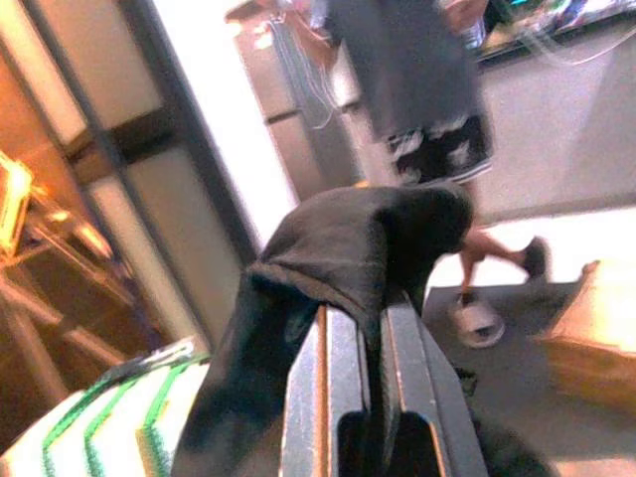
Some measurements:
**Question:** Tell me the distance between the camera and the point at x=134, y=383. I need it in metres.
**Answer:** 0.315 meters.

**Question:** Measure the straight-line distance from the point at x=369, y=106 to the person near x=418, y=89. I need it in metres.
**Answer:** 0.131 meters.

**Question:** how far past the point at x=301, y=268 is the point at x=456, y=175, depth-wise
I need it in metres.
**Answer:** 0.892 meters.

**Question:** which one closer to camera, the point at x=348, y=394 or the person near x=418, y=89?
**Answer:** The point at x=348, y=394.

**Question:** distance from camera to the point at x=369, y=106? I need it in metres.
**Answer:** 1.025 meters.

**Question:** Looking at this photo, what's the depth of the point at x=152, y=38? I need it in metres.
**Answer:** 0.789 meters.

**Question:** Depth to the point at x=375, y=280, please. I need it in metres.
**Answer:** 0.086 meters.

